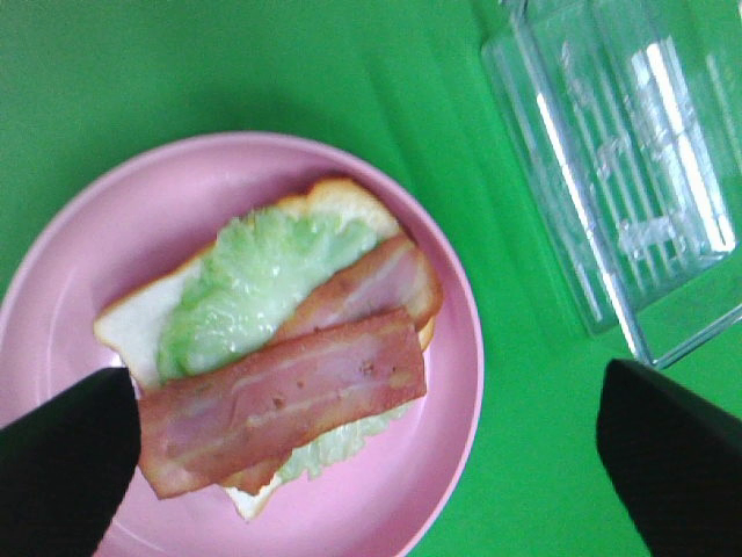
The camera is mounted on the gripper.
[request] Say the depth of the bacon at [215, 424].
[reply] 9.6 inches.
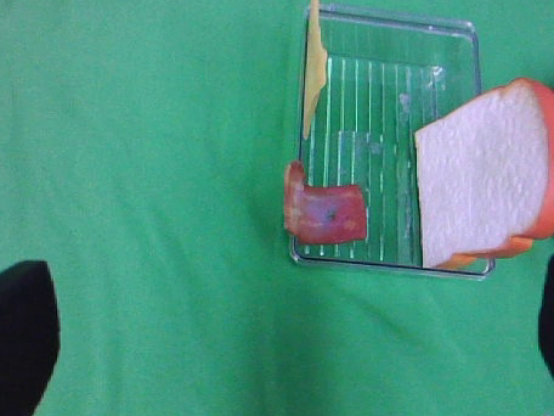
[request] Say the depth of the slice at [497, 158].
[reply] 14.3 inches.
